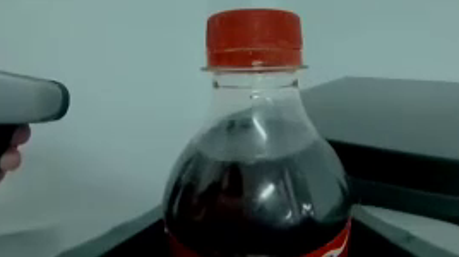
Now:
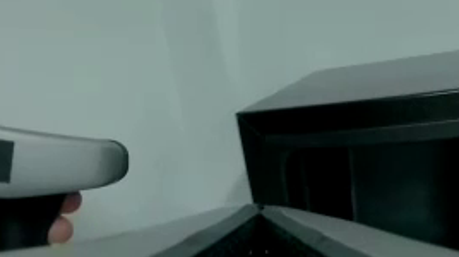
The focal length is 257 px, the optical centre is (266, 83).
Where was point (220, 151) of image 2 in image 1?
hidden
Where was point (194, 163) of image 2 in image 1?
hidden
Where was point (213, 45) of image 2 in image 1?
hidden
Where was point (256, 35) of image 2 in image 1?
hidden
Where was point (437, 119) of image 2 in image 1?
moved
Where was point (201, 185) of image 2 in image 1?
hidden
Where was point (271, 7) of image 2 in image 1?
[313, 1]
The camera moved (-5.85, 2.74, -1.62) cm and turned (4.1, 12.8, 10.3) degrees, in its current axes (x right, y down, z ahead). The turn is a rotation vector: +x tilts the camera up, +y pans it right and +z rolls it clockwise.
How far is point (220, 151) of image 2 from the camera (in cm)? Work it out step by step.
Match in image 1: hidden, so can't triangulate
Depth ≈ 57.4 cm
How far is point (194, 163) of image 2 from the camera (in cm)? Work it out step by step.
Match in image 1: hidden, so can't triangulate
Depth ≈ 60.9 cm
